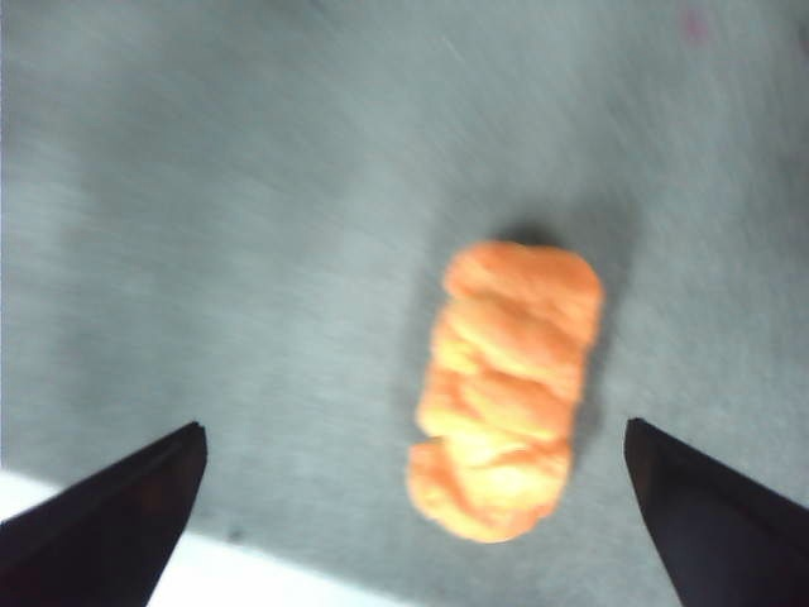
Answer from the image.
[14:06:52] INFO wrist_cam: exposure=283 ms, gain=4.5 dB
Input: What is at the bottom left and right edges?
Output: Those are the dark fingers of a gripper.
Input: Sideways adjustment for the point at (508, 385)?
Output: right: 33 mm
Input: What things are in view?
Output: A lumpy soft-looking object, a blurry flat surface, two gripper fingers
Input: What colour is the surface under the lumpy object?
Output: Grey
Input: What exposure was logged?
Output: 283 ms
